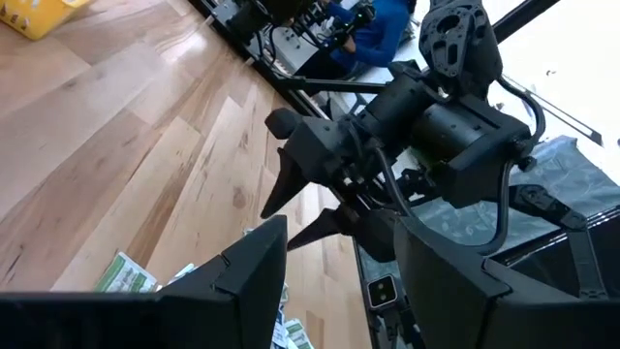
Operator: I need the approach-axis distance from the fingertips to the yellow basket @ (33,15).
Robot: 0.187 metres
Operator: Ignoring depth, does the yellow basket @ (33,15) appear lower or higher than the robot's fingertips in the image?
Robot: higher
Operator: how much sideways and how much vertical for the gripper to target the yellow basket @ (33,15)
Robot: 0.239 metres to the left, then 0.093 metres up
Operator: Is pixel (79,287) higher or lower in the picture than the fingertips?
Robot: lower
